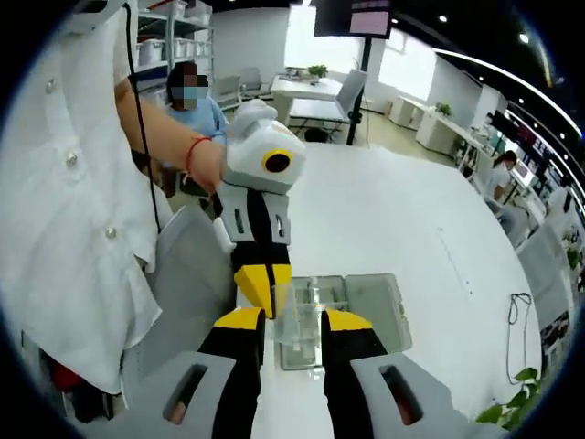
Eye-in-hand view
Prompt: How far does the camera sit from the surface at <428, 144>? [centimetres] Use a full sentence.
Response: The depth of the surface at <428, 144> is 282 cm.

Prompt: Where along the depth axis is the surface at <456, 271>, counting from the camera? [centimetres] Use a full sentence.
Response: From where the picture was taken, the surface at <456, 271> is about 39 cm away.

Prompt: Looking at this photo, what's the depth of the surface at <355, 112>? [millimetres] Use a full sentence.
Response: The distance between the lens and the surface at <355, 112> is 833 mm.

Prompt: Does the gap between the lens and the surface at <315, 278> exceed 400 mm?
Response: no

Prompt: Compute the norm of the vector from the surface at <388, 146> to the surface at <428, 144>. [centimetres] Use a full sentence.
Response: The segment joining the surface at <388, 146> and the surface at <428, 144> has a length of 114 cm.

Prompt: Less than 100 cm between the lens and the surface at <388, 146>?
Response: no

